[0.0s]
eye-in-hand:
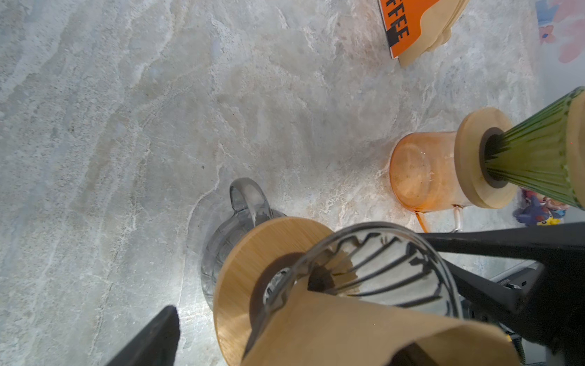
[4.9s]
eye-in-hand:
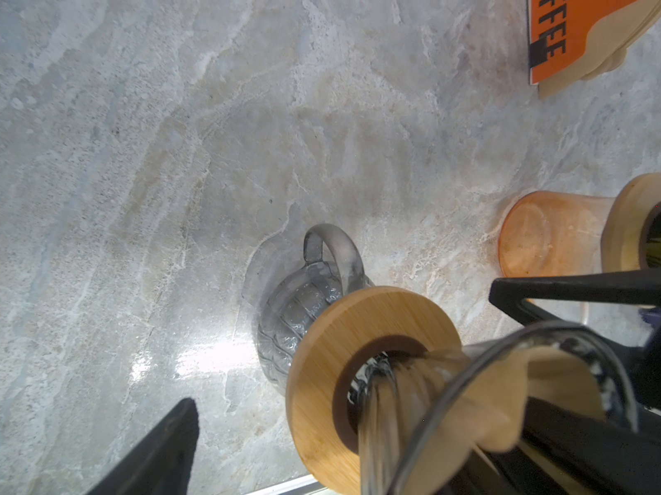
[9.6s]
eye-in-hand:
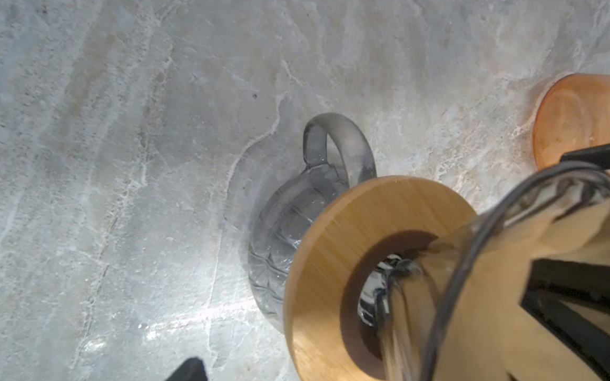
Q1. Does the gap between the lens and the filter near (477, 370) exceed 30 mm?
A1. yes

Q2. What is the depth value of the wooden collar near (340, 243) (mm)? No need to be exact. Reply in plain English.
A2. Around 135 mm.

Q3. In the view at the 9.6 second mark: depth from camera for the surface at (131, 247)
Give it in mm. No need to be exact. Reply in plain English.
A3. Around 217 mm.

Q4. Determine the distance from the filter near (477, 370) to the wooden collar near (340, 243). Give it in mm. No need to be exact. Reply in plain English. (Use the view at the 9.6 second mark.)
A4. approx 72 mm

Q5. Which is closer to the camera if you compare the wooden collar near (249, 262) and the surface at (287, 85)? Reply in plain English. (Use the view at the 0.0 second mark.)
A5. It's the wooden collar near (249, 262).

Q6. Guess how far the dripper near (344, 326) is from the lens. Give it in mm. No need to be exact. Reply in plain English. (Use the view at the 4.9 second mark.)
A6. 128 mm, roughly.

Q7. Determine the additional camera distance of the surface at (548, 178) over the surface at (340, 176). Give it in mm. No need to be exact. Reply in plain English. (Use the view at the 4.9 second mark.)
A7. Around 100 mm deeper.

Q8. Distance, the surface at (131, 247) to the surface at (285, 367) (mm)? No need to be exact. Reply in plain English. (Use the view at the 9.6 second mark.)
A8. Around 125 mm, point to point.

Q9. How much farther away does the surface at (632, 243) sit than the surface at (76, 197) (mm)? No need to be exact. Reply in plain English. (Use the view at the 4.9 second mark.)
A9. My estimate is 57 mm.

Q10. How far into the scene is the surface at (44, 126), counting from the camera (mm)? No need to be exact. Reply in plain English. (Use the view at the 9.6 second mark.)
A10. Looks like 199 mm.

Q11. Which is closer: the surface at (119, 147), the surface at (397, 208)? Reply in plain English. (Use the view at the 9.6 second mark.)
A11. The surface at (397, 208) is the nearer one.

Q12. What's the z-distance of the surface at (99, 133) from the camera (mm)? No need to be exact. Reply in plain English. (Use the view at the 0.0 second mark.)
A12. 194 mm, roughly.

